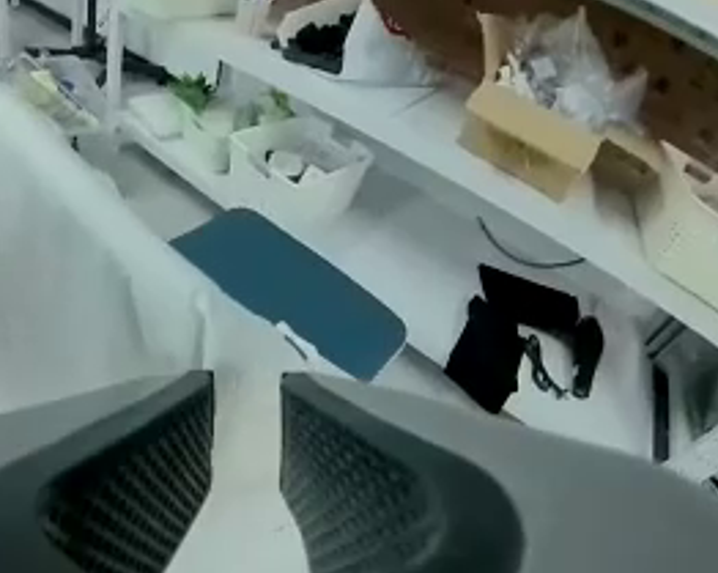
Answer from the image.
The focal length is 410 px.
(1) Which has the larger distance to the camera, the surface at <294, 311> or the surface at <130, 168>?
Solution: The surface at <130, 168>.
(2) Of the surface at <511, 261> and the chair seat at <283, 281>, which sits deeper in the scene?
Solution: The surface at <511, 261>.
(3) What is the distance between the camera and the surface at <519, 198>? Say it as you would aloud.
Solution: Thirty inches.
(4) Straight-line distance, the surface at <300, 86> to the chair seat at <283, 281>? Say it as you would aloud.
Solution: Eighteen inches.
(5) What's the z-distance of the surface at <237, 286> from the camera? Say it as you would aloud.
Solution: Twenty-six inches.
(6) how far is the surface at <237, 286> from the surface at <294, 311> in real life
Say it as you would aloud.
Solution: Four inches.
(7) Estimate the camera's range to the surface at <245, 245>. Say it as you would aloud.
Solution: Twenty-eight inches.
